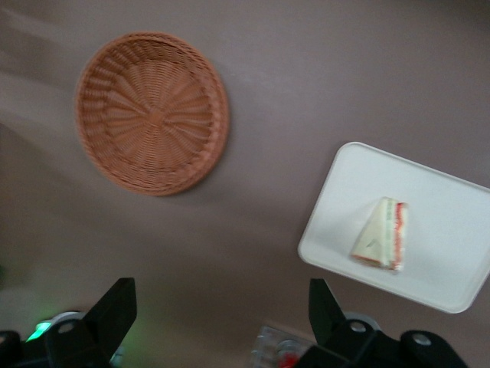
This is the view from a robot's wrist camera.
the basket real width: 290 millimetres.
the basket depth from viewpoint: 582 millimetres.
